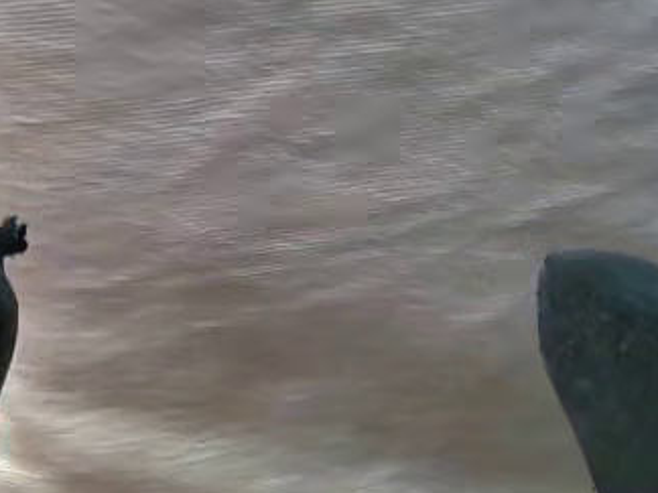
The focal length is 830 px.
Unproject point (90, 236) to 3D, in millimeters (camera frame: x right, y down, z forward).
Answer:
(-74, -3, 249)

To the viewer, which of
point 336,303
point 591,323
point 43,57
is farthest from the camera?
point 336,303

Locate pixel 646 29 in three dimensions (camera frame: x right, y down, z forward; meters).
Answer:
(0.094, -0.065, 0.256)

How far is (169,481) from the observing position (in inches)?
11.72

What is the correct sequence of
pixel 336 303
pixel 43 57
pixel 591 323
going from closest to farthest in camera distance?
1. pixel 591 323
2. pixel 43 57
3. pixel 336 303

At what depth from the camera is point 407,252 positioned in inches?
10.63

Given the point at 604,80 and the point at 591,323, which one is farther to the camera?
the point at 604,80

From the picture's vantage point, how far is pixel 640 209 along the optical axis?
0.929 ft

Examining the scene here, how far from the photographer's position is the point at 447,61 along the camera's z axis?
0.803 ft

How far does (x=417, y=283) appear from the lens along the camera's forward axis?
276mm

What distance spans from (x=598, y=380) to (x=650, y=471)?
0.01 m

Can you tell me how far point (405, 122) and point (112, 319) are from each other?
112 mm

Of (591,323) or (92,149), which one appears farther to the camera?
(92,149)

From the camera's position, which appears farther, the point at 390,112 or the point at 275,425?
the point at 275,425

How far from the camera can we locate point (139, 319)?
0.869ft

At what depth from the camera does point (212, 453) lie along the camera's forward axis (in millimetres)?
294

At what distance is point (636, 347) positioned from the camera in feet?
0.28

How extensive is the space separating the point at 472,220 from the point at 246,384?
93 millimetres

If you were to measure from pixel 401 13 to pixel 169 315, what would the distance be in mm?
119

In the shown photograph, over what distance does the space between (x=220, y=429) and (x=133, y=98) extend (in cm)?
12.3

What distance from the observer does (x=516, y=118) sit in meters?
0.26

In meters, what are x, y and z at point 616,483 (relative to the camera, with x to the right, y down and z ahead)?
(0.030, 0.025, 0.093)

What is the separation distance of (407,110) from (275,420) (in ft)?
0.39
